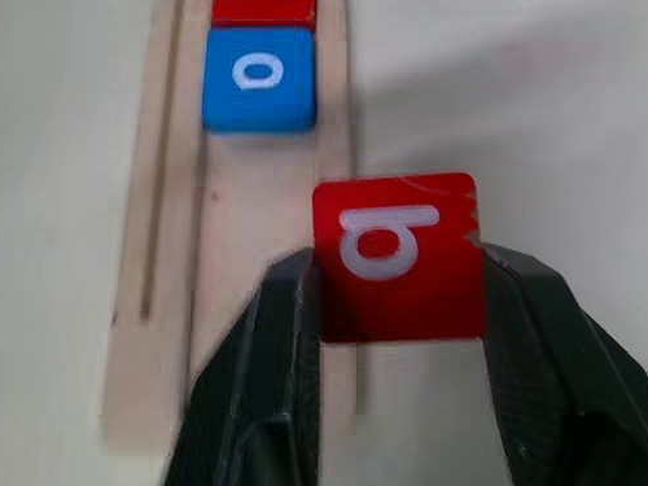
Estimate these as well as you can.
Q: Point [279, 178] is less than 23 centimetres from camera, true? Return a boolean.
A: true
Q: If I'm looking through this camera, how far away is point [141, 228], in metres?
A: Approximately 0.155 metres.
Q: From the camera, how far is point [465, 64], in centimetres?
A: Point [465, 64] sits about 16.7 centimetres away.
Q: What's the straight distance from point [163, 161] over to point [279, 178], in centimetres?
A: 3.7 centimetres or so.
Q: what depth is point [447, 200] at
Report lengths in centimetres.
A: It's 9.5 centimetres away.
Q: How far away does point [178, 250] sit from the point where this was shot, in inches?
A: It's 6.0 inches away.
